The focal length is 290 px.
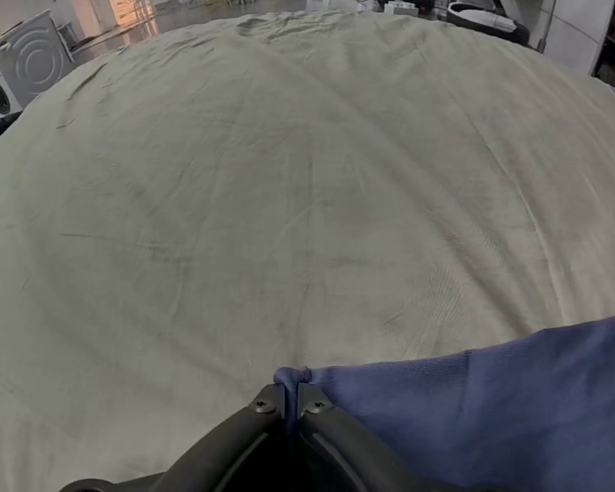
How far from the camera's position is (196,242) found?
14.6 centimetres

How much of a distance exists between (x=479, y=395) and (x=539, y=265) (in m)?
0.089

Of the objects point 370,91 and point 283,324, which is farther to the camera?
point 370,91

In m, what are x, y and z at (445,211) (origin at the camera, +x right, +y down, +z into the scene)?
(0.079, -0.021, 0.152)

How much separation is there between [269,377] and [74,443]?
10.8 centimetres

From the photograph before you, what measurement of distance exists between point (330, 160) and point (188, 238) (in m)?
0.099

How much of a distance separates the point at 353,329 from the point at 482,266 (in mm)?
77

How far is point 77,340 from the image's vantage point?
11.5cm

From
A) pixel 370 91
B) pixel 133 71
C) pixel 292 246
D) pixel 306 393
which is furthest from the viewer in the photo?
pixel 133 71

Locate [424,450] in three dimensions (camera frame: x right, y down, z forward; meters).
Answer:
(0.046, 0.076, 0.084)

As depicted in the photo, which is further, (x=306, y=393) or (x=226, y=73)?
(x=226, y=73)

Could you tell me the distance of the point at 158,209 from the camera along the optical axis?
0.163 metres

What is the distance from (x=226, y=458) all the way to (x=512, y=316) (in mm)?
136

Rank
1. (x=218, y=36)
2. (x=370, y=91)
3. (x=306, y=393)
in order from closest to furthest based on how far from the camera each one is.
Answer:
(x=306, y=393), (x=370, y=91), (x=218, y=36)

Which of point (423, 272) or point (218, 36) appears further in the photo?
point (218, 36)

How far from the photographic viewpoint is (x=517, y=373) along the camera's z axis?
3.68 inches

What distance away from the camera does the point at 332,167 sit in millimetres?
175

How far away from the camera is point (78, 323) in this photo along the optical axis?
0.120m

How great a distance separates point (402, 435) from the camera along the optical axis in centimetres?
8.8

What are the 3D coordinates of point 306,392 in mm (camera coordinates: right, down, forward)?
(0, 53, 94)

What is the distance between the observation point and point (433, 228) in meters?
0.146

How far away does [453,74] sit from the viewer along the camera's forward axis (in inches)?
10.72

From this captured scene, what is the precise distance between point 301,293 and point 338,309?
0.018 m
